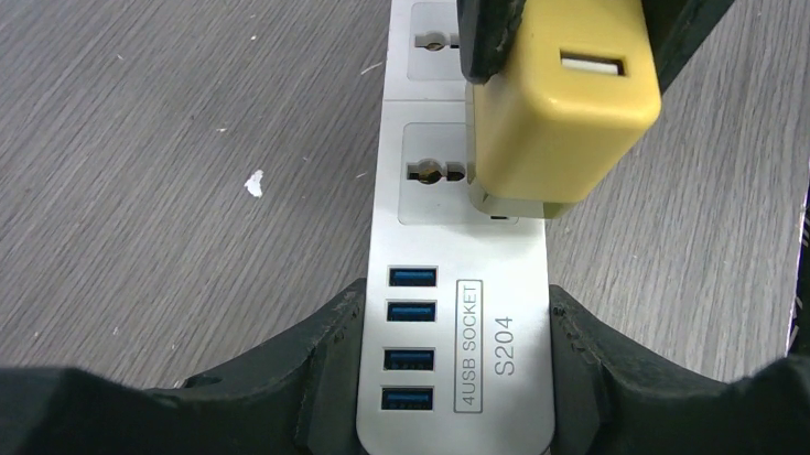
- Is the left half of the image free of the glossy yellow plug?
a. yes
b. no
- a
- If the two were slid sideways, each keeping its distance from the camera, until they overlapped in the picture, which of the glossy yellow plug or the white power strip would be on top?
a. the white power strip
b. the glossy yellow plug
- b
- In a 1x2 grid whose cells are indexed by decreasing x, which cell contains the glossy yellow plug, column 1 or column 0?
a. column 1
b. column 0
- b
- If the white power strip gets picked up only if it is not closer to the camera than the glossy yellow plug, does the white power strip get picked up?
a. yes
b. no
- a
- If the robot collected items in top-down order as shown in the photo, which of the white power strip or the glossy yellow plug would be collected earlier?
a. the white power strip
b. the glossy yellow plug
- b
